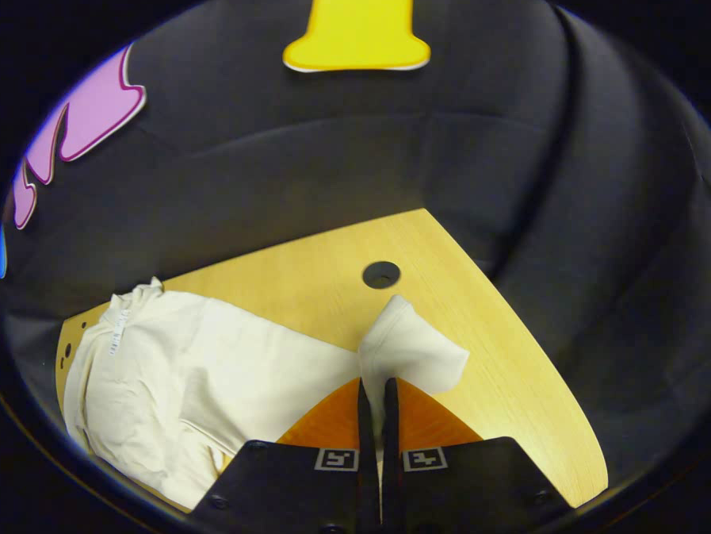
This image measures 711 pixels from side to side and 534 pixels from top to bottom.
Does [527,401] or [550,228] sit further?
[550,228]

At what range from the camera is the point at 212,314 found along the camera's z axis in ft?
1.126

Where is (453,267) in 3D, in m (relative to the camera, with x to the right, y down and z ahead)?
(0.152, 0.001, 0.374)

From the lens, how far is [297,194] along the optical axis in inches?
14.10

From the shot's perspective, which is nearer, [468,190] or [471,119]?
[471,119]

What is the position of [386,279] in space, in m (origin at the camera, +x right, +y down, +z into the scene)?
(0.045, 0.021, 0.373)

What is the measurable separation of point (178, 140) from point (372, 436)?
1.142ft

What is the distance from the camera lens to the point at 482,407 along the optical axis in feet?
0.691

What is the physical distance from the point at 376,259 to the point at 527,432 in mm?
351

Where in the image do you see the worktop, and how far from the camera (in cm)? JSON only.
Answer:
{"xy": [495, 359], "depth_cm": 25.2}

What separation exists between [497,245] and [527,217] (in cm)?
11.4

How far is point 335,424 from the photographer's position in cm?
9.0

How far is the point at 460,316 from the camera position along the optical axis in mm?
308

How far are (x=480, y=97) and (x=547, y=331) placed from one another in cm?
60.2

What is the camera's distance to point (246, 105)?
0.211 m

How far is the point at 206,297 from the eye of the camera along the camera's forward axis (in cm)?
35.9

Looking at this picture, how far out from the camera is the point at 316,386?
257 millimetres

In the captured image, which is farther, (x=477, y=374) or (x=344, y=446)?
(x=477, y=374)
